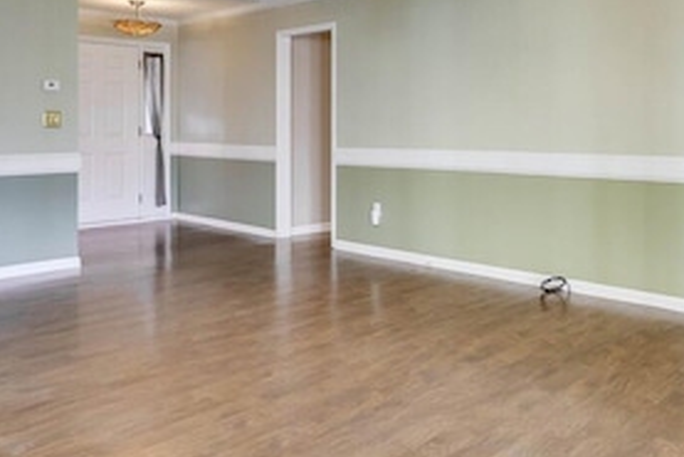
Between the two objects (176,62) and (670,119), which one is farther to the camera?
(176,62)

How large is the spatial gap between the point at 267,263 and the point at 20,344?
2192 mm

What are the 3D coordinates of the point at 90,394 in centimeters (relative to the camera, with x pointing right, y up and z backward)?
(-106, -71, -329)

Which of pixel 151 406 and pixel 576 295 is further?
pixel 576 295

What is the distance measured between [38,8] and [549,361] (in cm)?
492

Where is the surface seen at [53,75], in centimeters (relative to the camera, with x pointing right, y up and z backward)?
(-230, 130, -591)

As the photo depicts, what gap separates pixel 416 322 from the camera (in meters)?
4.05

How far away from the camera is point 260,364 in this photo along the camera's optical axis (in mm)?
3517

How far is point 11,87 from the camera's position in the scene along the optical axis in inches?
226

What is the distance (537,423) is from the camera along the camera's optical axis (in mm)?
2634

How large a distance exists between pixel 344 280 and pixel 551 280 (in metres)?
1.58

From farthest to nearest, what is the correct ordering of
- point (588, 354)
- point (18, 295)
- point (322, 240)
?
point (322, 240) → point (18, 295) → point (588, 354)

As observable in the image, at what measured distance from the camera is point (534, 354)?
339cm

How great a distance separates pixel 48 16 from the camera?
228 inches

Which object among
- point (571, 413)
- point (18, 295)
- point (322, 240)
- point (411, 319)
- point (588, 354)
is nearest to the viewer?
point (571, 413)

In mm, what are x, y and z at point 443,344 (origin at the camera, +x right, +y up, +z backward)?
(579, -623, -3633)

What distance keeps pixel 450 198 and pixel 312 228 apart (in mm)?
2428

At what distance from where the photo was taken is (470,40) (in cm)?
496

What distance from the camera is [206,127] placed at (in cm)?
802

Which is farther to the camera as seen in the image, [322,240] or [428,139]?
[322,240]

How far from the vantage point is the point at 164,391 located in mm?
3242

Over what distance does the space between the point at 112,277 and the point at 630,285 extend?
394cm

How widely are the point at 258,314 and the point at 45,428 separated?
1.59m
